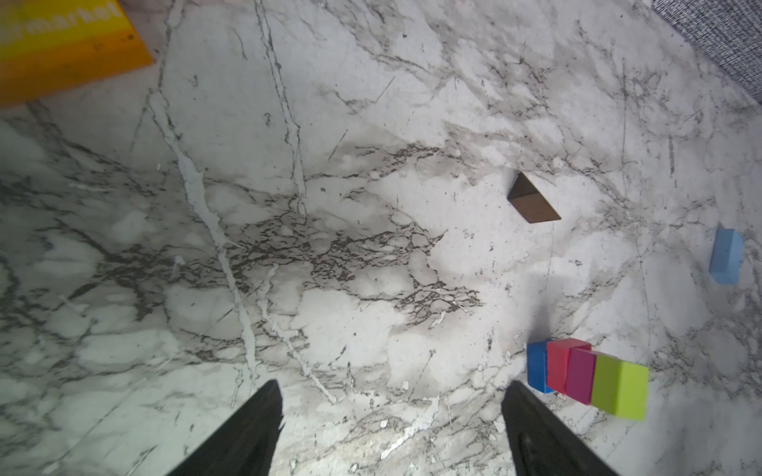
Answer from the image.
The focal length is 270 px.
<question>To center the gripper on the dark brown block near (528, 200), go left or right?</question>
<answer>Right</answer>
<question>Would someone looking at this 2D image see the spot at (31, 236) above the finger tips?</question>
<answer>Yes</answer>
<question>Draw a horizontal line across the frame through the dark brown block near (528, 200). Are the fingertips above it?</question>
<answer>No</answer>
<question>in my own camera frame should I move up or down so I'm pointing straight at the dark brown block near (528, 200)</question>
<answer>Up</answer>
